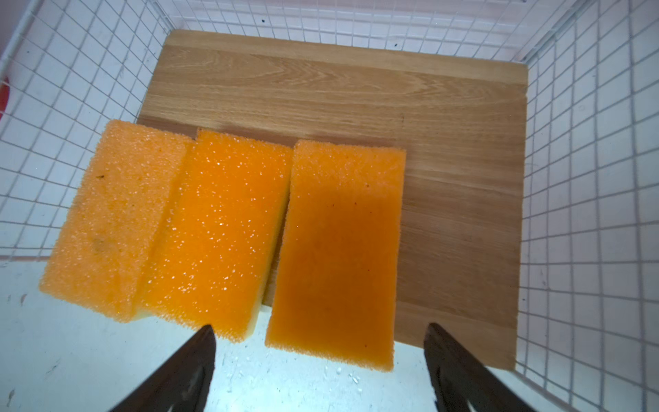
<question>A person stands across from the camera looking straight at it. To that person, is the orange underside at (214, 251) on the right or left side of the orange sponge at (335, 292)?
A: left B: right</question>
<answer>B</answer>
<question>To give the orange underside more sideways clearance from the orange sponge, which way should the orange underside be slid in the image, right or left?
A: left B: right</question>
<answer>A</answer>
